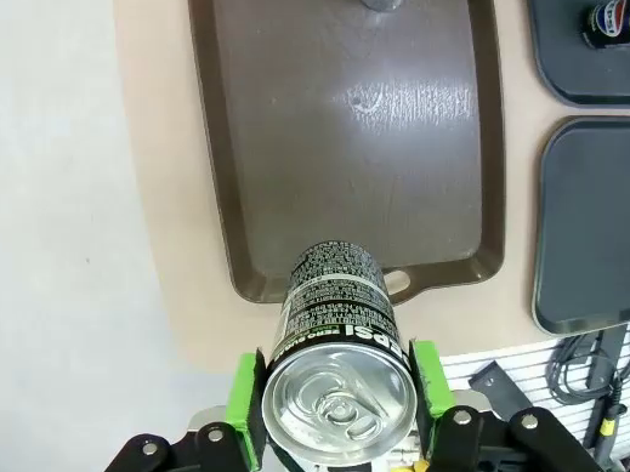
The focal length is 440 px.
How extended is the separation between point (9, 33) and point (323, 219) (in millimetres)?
1348

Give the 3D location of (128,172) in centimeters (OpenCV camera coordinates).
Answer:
(-56.8, -19.6, 124.4)

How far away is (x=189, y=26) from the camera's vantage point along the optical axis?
1.268 ft

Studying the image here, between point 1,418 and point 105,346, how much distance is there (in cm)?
89.9

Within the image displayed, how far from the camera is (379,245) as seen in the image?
45.8cm

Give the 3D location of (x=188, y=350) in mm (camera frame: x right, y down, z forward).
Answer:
(-155, 139, 508)

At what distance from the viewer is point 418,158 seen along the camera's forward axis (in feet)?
1.402

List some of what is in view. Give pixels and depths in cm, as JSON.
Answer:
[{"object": "brown tray", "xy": [281, 124], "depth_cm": 41.8}, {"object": "black soda can", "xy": [339, 367], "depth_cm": 12.3}]

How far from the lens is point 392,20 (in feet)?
1.255

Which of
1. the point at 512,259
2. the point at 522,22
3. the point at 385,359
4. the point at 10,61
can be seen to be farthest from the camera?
the point at 10,61

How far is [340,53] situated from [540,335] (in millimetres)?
412

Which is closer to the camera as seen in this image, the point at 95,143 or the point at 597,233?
the point at 597,233

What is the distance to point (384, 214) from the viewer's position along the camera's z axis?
44.7 cm

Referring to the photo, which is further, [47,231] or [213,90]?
[47,231]

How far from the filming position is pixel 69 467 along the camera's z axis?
1.707 metres

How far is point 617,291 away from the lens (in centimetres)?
48.0

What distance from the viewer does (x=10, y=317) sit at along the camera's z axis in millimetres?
1420

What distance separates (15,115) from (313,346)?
1.500 m
